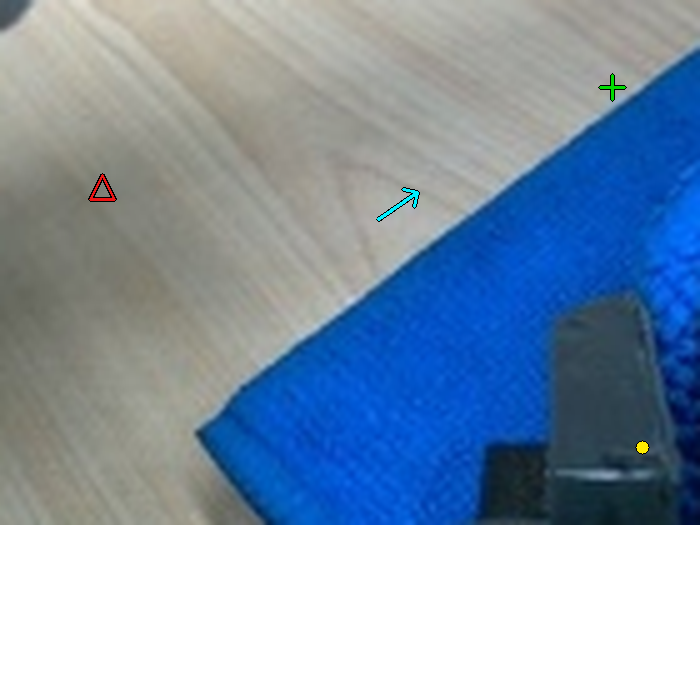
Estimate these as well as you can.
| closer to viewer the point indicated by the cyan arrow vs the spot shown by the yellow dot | spot shown by the yellow dot |
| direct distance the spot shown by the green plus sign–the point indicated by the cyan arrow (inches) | 1.7 |
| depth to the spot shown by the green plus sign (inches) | 8.2 |
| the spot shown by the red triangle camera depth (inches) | 9.0 |
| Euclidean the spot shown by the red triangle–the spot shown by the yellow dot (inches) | 6.6 |
